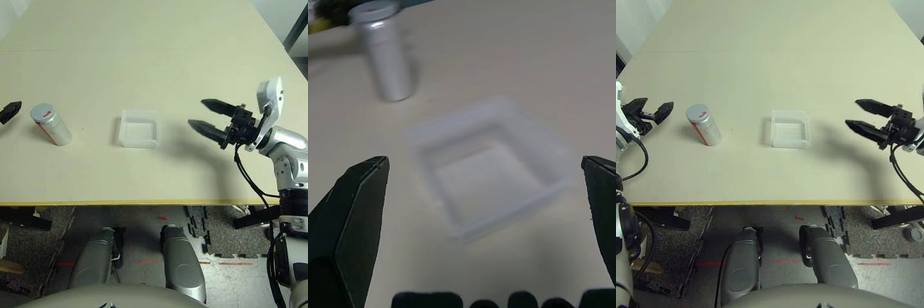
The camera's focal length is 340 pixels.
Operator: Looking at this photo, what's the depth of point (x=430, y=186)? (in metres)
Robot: 0.28 meters
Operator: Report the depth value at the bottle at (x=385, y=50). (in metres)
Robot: 0.39 meters
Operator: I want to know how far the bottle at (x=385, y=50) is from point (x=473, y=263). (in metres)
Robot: 0.27 meters
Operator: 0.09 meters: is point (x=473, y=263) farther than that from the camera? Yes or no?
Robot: yes
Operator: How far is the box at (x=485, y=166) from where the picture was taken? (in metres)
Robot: 0.29 meters
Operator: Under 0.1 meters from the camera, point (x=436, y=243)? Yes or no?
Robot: no
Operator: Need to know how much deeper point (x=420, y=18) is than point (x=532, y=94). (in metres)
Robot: 0.36 meters
